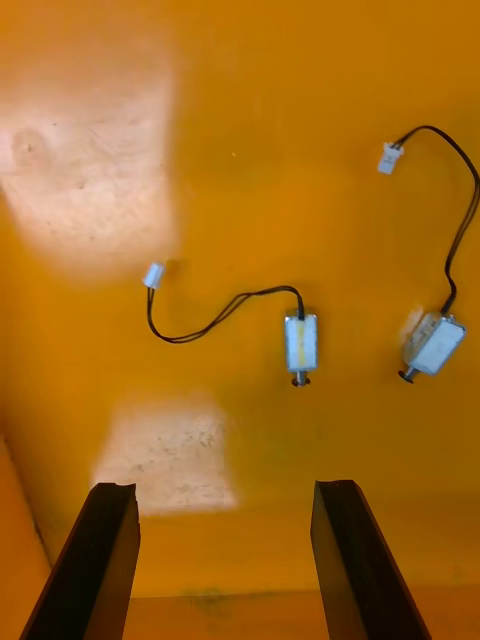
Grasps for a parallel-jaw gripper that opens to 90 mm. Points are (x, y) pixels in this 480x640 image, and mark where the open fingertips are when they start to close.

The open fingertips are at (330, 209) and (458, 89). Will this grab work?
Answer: No

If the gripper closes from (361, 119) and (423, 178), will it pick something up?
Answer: Yes

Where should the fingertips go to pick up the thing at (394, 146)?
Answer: [[358, 120], [427, 173]]

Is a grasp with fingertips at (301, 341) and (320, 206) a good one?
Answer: No

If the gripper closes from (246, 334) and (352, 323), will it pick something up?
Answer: Yes

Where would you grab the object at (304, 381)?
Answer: [[252, 340], [344, 337]]

